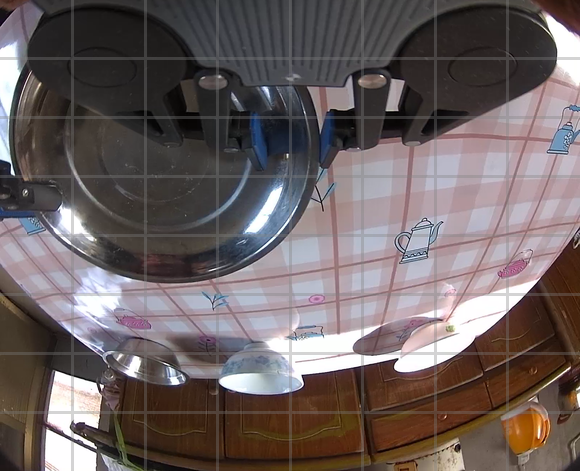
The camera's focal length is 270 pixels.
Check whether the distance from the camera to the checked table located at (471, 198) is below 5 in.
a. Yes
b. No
b.
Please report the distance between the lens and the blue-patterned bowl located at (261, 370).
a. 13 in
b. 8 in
a.
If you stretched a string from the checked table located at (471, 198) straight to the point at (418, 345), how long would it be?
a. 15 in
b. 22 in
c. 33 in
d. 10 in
d.
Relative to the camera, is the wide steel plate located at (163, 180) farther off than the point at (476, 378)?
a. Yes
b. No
b.
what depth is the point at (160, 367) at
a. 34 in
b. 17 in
b.
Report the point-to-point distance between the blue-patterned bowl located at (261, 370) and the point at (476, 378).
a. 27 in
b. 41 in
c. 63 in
a.
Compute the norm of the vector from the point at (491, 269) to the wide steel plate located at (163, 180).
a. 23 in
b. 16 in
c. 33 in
b.
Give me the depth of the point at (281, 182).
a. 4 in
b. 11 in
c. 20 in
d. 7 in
d.
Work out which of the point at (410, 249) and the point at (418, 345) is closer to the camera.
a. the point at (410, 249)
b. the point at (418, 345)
a.
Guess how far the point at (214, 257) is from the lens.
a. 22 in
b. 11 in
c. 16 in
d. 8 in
d.
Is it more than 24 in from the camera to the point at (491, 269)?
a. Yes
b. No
b.
